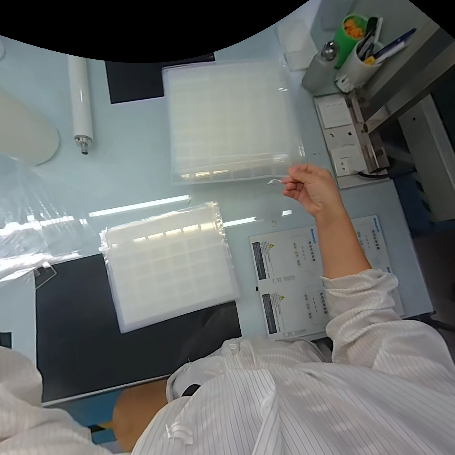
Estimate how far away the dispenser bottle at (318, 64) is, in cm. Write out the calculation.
Edge pixels: (336, 42), (307, 91)
Real size ≈ 15.9 cm
Apparent size = √((336 − 307)² + (91 − 42)²) = 57 px
Focal length ≈ 200 px
Depth = focal length × real size ÷ apparent size = 200 × 15.9 ÷ 57 = 55.8 cm
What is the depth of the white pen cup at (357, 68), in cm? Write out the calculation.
Edge pixels: (358, 43), (343, 93)
Real size ≈ 14.9 cm
Apparent size = √((358 − 343)² + (93 − 43)²) = 52 px
Depth = focal length × real size ÷ apparent size = 200 × 14.9 ÷ 52 = 57.3 cm
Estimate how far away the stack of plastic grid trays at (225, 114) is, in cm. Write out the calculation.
Edge pixels: (169, 123), (298, 124)
Real size ≈ 29.1 cm
Apparent size = √((298 − 169)² + (124 − 123)²) = 129 px
Depth = focal length × real size ÷ apparent size = 200 × 29.1 ÷ 129 = 45.1 cm
